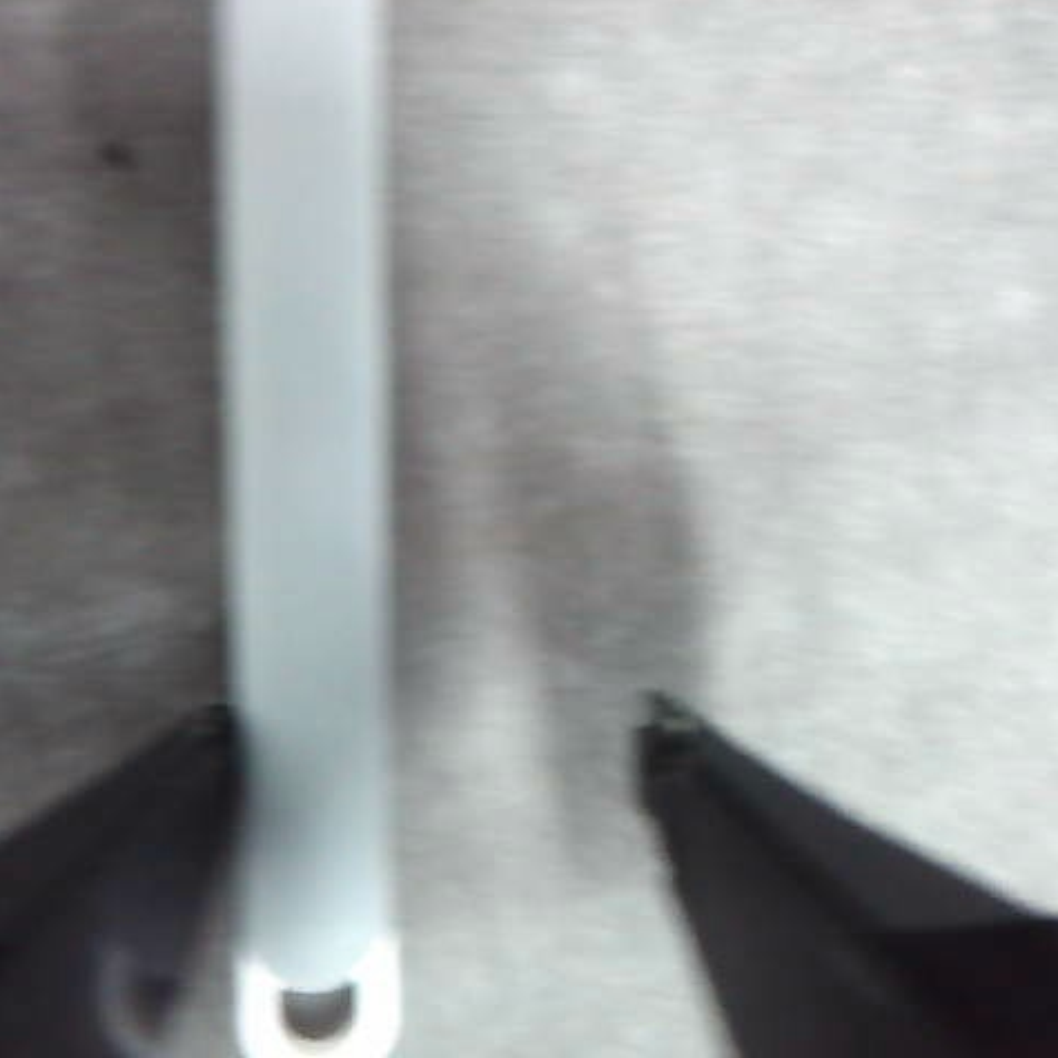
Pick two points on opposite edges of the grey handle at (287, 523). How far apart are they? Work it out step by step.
True size ≈ 1.9 cm
Edges: (229, 524), (389, 522)
Apparent size = √((389 - 229)² + (524 - 522)²) = 160 px
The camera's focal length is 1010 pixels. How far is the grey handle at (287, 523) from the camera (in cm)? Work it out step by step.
Distance = focal length · true size / apparent size = 1010 · 1.9 / 160 = 12.0 cm
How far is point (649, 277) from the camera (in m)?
0.157
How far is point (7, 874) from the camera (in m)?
0.086
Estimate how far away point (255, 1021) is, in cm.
12.5
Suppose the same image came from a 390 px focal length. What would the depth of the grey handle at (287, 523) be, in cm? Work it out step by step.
Distance = focal length · true size / apparent size = 390 · 1.9 / 160 = 4.6 cm
